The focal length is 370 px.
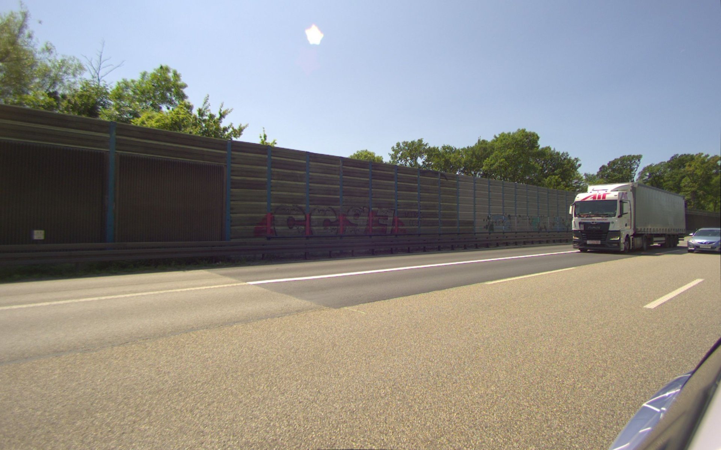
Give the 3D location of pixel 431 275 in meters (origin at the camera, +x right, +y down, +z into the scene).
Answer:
(2.20, 1.54, 10.88)

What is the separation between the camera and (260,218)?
16.1 m

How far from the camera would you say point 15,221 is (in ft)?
36.1

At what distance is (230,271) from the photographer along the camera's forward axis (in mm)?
11802

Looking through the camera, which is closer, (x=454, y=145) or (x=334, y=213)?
(x=334, y=213)

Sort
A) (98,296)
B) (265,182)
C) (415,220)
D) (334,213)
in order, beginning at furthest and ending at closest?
1. (415,220)
2. (334,213)
3. (265,182)
4. (98,296)

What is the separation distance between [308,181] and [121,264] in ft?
27.4

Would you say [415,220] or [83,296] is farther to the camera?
[415,220]

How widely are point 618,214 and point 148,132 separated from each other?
23.1 metres

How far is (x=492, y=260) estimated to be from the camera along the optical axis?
15.9 m

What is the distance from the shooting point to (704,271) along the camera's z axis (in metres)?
12.0

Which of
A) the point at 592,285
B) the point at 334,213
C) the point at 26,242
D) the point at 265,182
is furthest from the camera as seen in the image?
the point at 334,213

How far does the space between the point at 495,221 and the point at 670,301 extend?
854 inches

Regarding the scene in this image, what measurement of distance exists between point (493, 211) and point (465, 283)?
20307mm

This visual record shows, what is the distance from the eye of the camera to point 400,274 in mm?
10952

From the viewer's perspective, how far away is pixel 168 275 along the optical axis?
1076 centimetres

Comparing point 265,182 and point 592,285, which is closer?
point 592,285

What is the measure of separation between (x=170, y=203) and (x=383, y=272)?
8263mm

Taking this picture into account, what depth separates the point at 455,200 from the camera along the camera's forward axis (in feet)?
82.6

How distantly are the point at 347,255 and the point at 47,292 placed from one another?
11.6 meters

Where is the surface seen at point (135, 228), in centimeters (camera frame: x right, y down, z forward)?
(-768, 27, 1301)

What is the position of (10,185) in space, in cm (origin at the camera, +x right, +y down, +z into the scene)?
(-1018, -101, 1099)

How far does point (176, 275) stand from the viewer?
10848 millimetres
